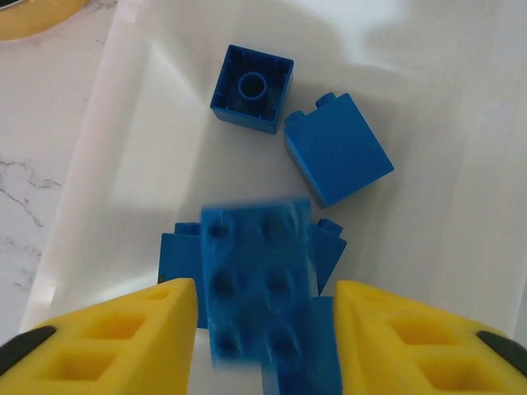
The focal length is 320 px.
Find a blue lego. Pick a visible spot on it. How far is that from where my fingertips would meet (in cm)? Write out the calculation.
Where the fingertips would meet: pixel (265, 296), depth ~ 9.5 cm
Blue lego: pixel (335, 151), depth ~ 13.4 cm
Forward = object depth - fingertip depth = 13.4 - 9.5 = 3.9 cm
Right of the fingertips ~ 2.9 cm
Down from the fingertips ~ -4.8 cm
Distance = sqrt(forward**2 + right**2 + down**2) = sqrt(3.9**2 + 2.9**2 + (-4.8)**2) = 6.8 cm
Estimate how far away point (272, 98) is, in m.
0.154
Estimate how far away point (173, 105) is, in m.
0.177
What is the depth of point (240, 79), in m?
0.155
